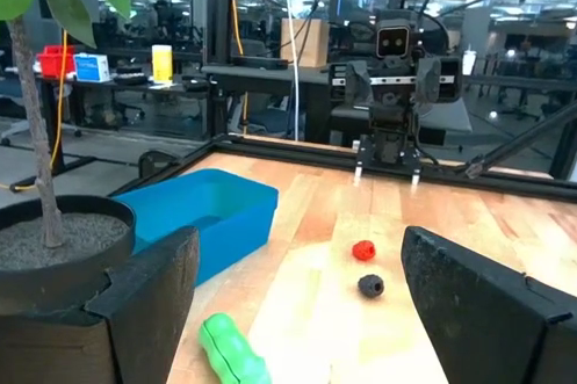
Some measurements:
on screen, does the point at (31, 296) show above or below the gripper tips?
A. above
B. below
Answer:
B
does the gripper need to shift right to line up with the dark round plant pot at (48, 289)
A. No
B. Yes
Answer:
A
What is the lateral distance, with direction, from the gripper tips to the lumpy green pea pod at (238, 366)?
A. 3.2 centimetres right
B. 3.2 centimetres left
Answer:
B
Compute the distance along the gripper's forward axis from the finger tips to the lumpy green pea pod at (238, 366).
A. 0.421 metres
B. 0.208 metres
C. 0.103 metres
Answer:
C
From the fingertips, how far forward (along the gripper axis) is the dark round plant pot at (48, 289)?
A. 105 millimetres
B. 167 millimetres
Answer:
A
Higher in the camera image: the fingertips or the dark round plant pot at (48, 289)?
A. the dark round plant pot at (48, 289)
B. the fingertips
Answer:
B
